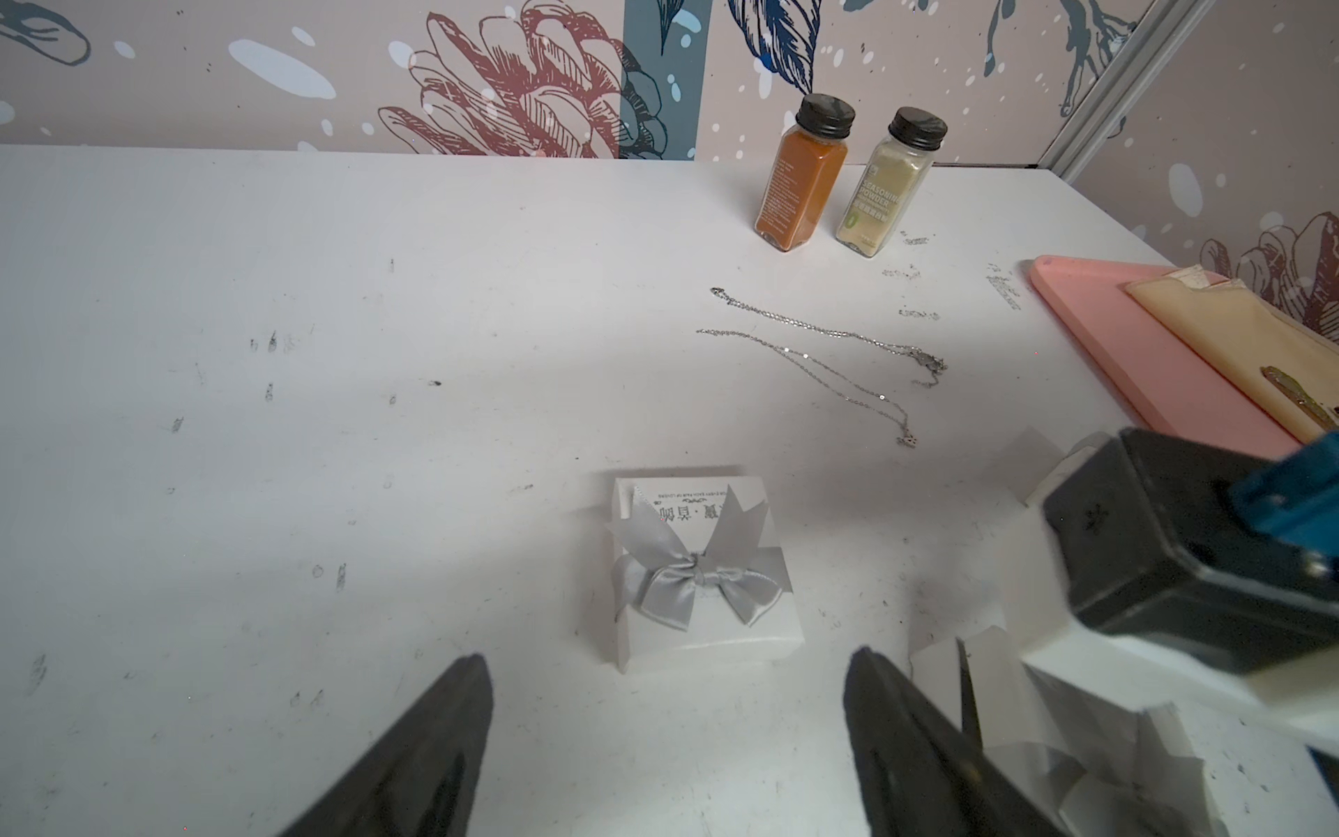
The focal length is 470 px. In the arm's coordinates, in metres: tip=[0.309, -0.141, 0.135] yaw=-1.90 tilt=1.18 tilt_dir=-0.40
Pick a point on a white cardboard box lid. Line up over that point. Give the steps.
White cardboard box lid: pixel (724, 632)
Spot straight below the gripper: (613, 756)
Gap right in the image: about 0.039 m
Gap up in the image: about 0.035 m
Image right, in the arm's axes = (cos(yaw), sin(yaw)) = (cos(-1.90), sin(-1.90)) = (-0.323, -0.946)
Image up, in the arm's axes = (-sin(yaw), cos(yaw)) = (0.946, -0.323)
Move = gap right * image right + gap up * image up = 0.039 * (-0.323, -0.946) + 0.035 * (0.946, -0.323) = (0.021, -0.048) m
New position = tip + move = (0.309, -0.141) + (0.021, -0.048) = (0.330, -0.189) m
Length of the move = sqrt(0.021^2 + (-0.048)^2) = 0.052 m
Already lined up (within 0.02 m)? 0.052 >= 0.02, so no
